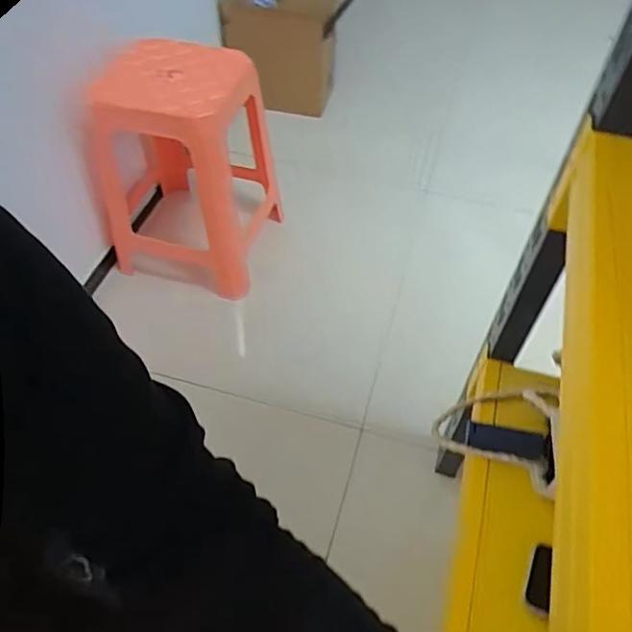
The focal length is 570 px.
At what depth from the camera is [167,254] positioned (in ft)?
4.302

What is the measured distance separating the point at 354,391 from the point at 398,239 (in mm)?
515

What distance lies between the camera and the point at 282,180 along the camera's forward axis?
1724 millimetres

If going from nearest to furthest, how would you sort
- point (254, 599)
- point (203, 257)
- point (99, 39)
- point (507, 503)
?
point (254, 599) < point (507, 503) < point (99, 39) < point (203, 257)

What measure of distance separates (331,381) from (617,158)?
934mm

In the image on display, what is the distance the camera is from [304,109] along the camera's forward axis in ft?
6.211

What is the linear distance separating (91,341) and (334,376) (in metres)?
1.111

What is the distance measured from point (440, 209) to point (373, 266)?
0.827ft

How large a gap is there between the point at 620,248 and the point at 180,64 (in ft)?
2.737

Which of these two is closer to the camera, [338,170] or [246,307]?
[246,307]

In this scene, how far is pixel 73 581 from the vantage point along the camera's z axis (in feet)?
1.108

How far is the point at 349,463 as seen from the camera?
1194 millimetres

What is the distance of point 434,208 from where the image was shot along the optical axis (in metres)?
1.607

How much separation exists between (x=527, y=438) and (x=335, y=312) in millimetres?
712

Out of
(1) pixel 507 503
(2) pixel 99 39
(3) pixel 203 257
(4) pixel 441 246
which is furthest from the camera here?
(4) pixel 441 246

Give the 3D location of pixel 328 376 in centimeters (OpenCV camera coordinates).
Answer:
(2.9, 14.4, 137.9)

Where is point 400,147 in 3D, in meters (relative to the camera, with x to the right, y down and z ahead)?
(0.243, -0.488, 1.661)

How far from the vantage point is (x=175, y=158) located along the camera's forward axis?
140.6 cm

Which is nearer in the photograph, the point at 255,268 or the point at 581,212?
the point at 581,212

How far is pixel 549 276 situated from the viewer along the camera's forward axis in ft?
2.249

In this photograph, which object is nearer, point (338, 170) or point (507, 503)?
point (507, 503)

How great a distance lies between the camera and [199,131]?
1.050 metres

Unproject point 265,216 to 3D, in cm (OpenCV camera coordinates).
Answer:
(-12.5, -24.6, 142.0)
